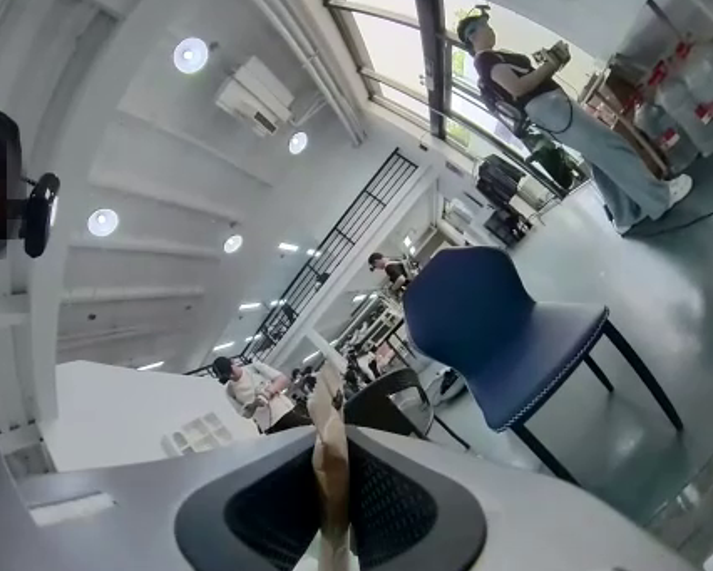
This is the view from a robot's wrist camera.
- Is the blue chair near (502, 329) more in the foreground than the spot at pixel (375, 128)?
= yes
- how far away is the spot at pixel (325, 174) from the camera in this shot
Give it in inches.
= 269
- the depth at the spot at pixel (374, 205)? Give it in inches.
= 256
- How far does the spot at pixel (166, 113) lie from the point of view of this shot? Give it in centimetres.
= 343
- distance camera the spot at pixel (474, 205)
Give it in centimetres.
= 570
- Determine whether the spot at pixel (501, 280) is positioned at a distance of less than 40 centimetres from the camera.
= no
